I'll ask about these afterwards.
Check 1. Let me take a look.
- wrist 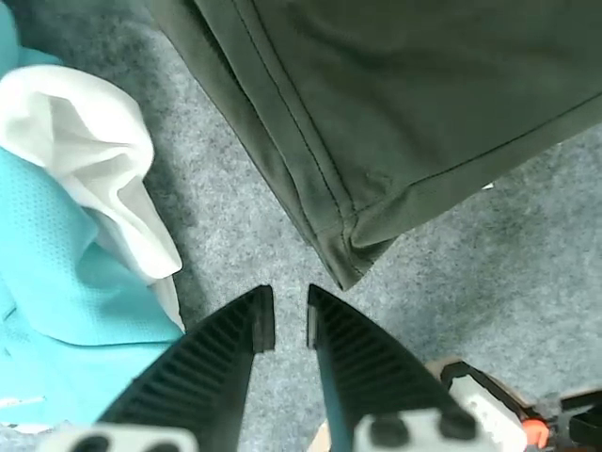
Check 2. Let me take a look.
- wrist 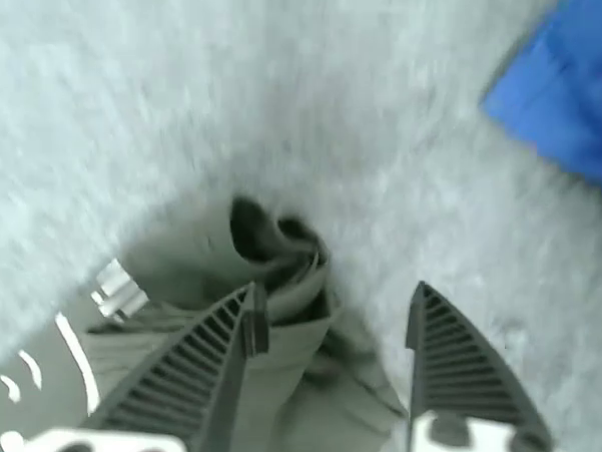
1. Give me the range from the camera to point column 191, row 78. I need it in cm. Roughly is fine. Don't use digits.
Twenty-four centimetres
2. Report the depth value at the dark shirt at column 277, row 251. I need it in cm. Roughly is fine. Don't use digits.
Twenty-one centimetres
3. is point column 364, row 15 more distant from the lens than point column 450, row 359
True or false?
True
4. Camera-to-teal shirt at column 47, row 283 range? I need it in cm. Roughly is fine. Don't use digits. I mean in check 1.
Thirteen centimetres
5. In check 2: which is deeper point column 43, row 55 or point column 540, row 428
Point column 43, row 55
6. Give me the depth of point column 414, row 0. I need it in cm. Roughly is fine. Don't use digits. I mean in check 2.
Twenty-four centimetres
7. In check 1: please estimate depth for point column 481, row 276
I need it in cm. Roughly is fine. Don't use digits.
Twenty-two centimetres
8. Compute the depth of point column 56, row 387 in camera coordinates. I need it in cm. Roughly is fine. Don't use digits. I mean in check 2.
Twenty-two centimetres
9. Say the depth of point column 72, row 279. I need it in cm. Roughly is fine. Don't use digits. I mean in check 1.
Thirteen centimetres
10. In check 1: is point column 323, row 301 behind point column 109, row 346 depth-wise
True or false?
False
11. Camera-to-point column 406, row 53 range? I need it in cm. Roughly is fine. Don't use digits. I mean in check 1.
Seventeen centimetres
